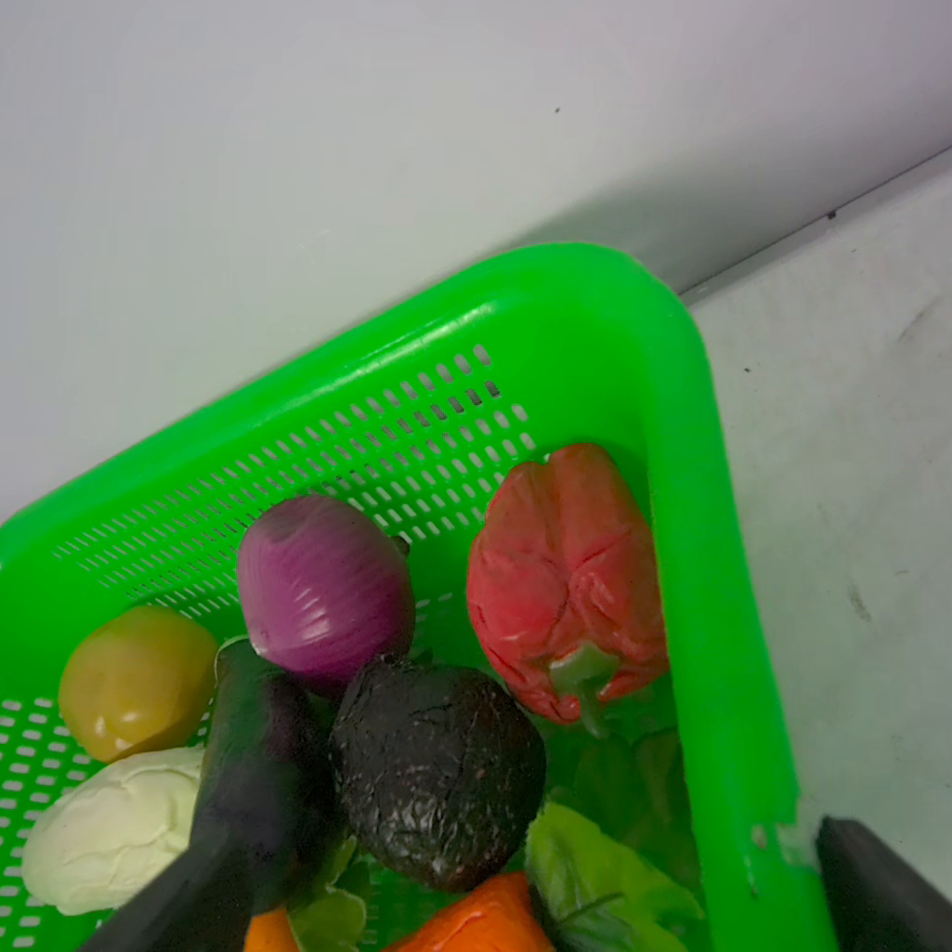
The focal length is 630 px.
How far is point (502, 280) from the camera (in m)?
0.180
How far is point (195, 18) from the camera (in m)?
0.169
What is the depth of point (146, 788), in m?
0.241
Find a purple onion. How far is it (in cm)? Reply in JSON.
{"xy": [326, 596], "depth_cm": 20.4}
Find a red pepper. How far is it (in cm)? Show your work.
Location: (562, 577)
Opposite edges: (547, 462), (579, 719)
Size in the image = sqrt((579 - 547)**2 + (719 - 462)**2) = 259 px
Actual size ~ 7.0 cm
Depth = focal length * actual size / size in the image = 630 * 7.0 / 259 = 17.0 cm
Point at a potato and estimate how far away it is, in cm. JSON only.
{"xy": [135, 693], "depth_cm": 27.1}
